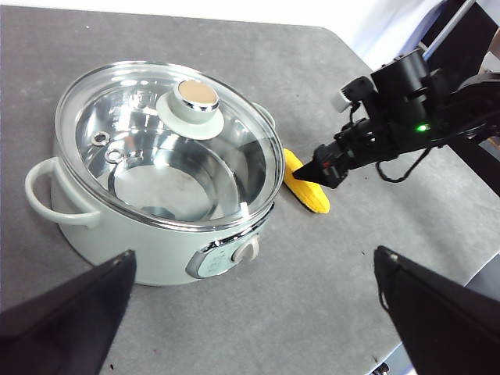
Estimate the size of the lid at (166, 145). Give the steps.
Real size ≈ 23.4 cm
Opposite edges: (62, 97), (274, 195)
Size in pixels = √((274 − 62)² + (195 − 97)²) = 234 px
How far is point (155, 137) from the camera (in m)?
0.46
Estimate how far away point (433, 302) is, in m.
0.10
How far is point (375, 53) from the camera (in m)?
1.39
